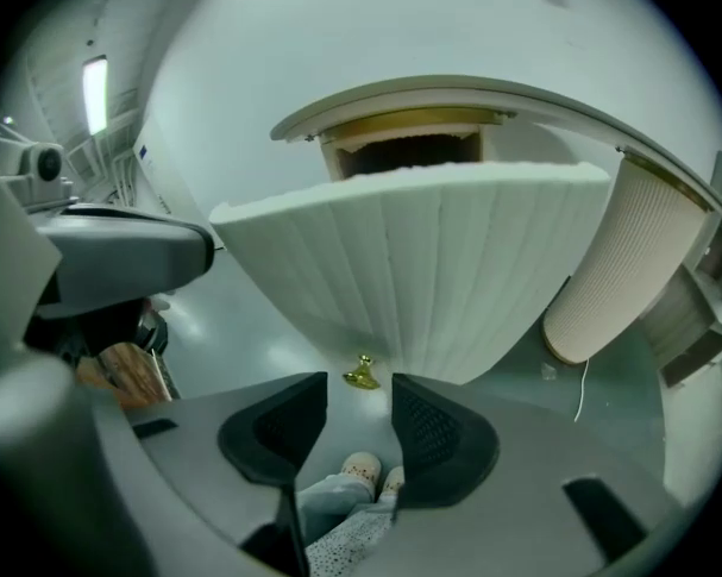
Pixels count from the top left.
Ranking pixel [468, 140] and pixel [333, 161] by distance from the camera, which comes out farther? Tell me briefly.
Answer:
Pixel [333, 161] is further.
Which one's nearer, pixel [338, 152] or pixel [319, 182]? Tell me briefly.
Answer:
Pixel [338, 152] is the nearer one.
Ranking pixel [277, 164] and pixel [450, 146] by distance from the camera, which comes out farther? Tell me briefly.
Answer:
Pixel [277, 164].
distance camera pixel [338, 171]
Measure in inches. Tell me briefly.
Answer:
Maybe 12.3 in.
